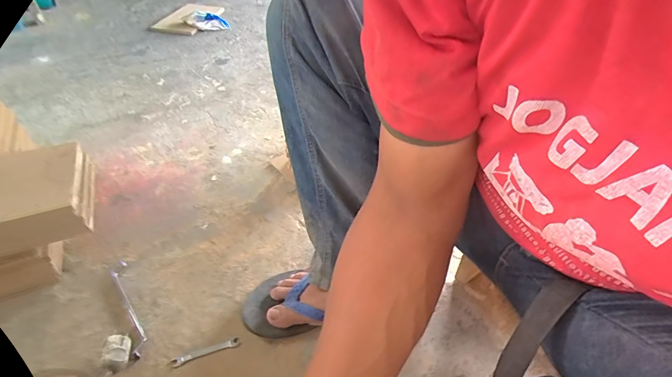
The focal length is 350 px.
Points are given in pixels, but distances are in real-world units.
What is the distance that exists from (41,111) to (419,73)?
1189 mm

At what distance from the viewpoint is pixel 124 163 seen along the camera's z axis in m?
0.83

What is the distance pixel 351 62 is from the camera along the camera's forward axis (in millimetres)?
355

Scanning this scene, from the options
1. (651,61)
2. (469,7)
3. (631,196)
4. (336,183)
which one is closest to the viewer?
(651,61)

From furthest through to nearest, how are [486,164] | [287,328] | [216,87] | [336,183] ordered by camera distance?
[216,87] → [287,328] → [336,183] → [486,164]

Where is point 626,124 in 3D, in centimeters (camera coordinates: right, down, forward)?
(13.1, -2.9, 15.9)

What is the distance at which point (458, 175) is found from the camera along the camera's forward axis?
0.29 meters

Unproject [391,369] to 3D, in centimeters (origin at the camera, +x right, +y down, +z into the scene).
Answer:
(5.0, 16.4, 32.0)

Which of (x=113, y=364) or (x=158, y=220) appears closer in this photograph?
(x=113, y=364)

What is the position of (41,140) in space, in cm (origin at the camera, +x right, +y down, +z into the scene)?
(-76.3, -12.6, 91.5)

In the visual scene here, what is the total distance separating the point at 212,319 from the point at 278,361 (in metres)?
0.13

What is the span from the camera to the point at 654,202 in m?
0.16

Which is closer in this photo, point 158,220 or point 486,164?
point 486,164

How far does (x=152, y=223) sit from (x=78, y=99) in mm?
623

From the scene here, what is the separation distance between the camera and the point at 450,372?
0.51 metres

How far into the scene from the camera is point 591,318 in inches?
9.91

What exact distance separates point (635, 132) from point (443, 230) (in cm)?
18.0

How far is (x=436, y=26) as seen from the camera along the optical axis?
0.20 metres

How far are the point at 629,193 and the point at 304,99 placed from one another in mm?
306

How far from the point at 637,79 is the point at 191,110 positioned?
1014 mm

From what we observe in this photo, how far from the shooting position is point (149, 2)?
1.73m

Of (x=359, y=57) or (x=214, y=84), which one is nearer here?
(x=359, y=57)

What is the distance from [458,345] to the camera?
53.4 cm
